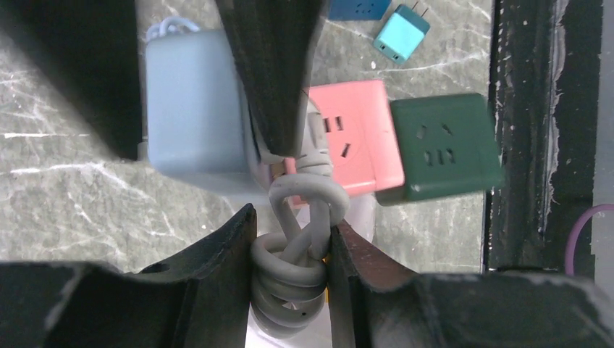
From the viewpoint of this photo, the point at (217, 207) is 354mm away.
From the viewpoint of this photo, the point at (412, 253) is 363mm away.
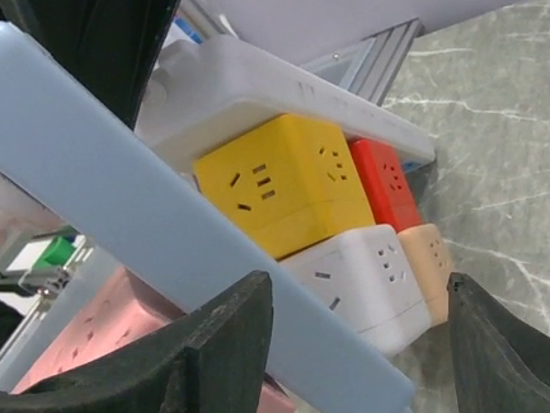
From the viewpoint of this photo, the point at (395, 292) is 249mm away.
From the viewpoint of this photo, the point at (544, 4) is 525mm away.
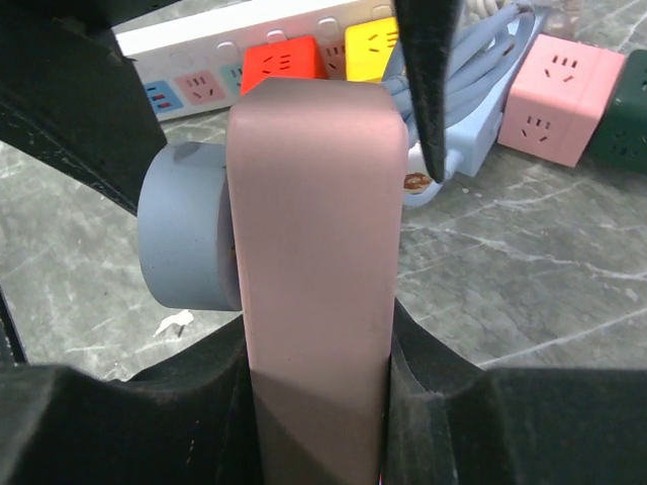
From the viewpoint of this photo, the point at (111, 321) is 368mm away.
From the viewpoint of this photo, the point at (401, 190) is 69mm away.
